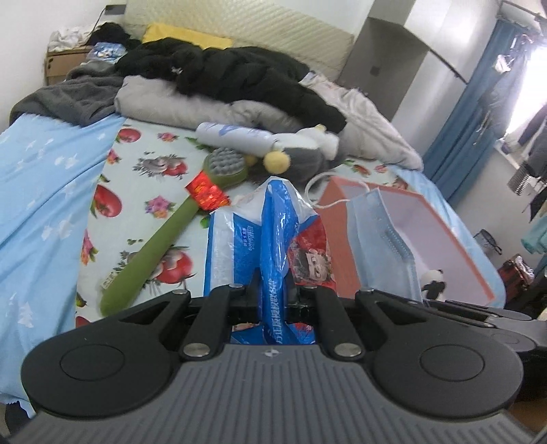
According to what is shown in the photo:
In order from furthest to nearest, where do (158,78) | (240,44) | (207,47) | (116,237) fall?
(240,44), (207,47), (158,78), (116,237)

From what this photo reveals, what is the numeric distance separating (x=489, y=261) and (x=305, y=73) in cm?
113.3

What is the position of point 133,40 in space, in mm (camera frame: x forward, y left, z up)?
(1267, 977, 1227)

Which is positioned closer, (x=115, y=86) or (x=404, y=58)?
(x=115, y=86)

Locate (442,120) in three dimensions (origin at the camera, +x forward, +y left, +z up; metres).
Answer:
(2.044, -1.715, 0.968)

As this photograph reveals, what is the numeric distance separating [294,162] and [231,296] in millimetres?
474

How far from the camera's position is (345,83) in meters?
2.052

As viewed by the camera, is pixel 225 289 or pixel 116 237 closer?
pixel 225 289

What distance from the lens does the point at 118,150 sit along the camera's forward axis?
50.0 cm

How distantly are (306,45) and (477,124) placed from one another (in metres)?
1.740

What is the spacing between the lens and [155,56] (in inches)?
29.09

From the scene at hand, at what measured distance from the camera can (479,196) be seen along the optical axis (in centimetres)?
191.2

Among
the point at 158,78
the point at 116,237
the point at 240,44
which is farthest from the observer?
the point at 240,44

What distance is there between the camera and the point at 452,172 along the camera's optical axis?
2042 mm

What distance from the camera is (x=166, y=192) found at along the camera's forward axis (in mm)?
480

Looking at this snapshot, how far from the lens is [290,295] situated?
10.6cm

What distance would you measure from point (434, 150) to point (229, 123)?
94.91 inches

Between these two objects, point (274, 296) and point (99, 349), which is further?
point (274, 296)

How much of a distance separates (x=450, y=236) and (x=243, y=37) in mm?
1891

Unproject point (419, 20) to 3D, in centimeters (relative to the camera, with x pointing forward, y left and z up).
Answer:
(125.6, -110.3, 147.7)

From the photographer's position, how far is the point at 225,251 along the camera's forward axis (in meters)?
0.151

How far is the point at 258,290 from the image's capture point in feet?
0.351

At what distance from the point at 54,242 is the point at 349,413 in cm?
44.4
